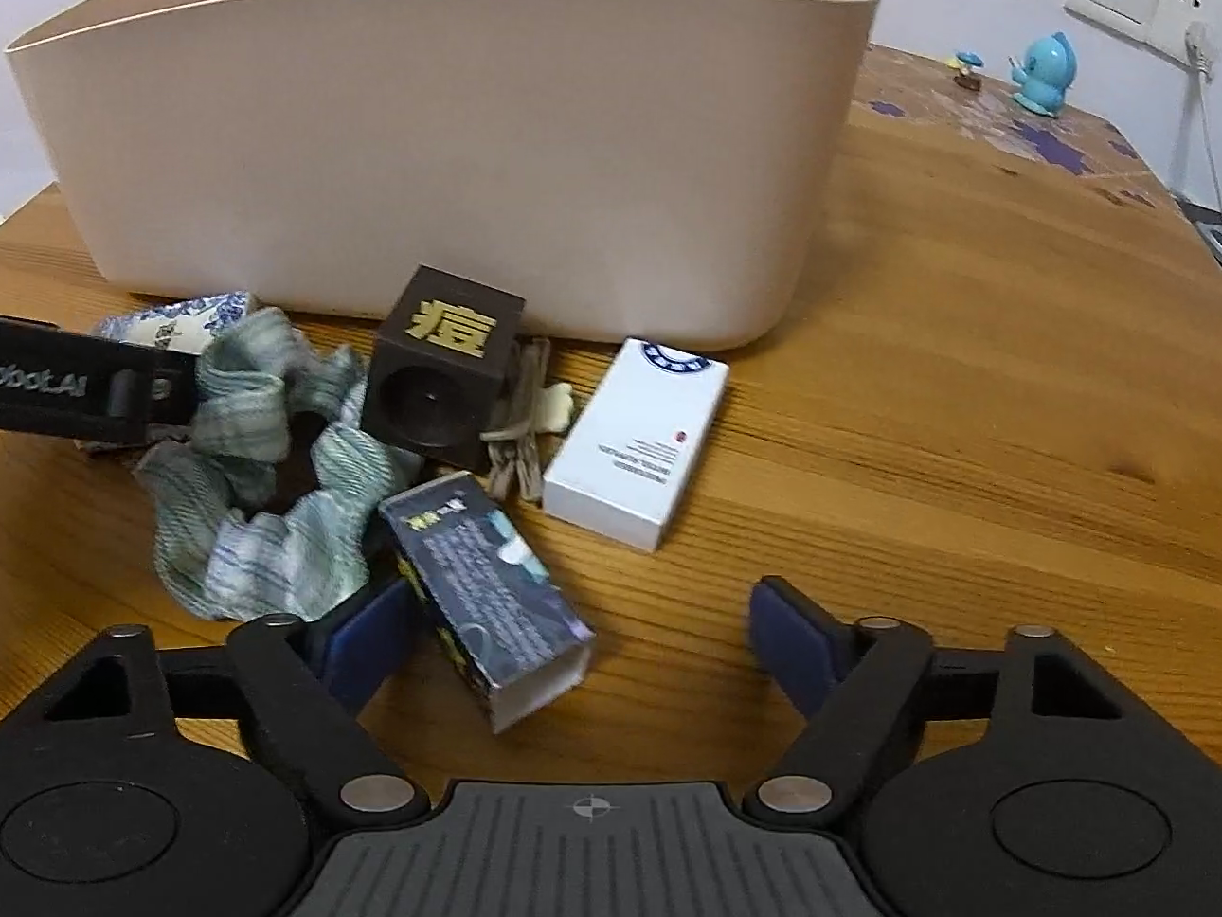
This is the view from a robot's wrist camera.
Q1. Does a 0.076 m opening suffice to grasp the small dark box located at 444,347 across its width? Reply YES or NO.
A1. YES

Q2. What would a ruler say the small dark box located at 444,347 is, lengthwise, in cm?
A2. 4.8 cm, roughly.

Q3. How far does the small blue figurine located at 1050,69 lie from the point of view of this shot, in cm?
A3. I'd estimate 41.2 cm.

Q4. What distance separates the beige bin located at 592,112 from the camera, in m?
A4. Roughly 0.153 m.

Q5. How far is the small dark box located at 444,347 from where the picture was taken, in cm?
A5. About 16.6 cm from the camera.

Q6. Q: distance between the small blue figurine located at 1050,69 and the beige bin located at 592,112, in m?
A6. About 0.485 m apart.

